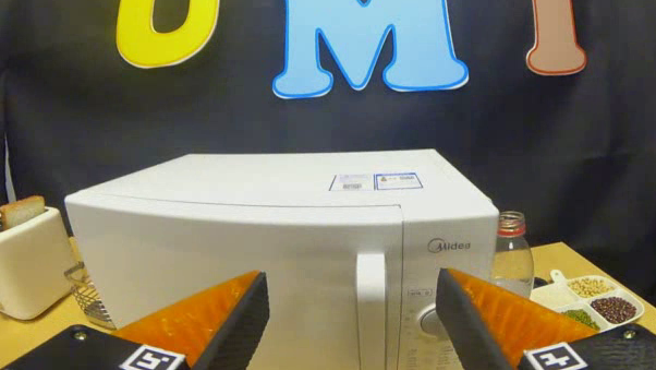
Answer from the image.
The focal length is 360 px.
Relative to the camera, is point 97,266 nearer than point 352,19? yep
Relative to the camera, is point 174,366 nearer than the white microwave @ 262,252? yep
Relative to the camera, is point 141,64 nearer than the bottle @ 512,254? nope
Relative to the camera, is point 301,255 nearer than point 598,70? yep
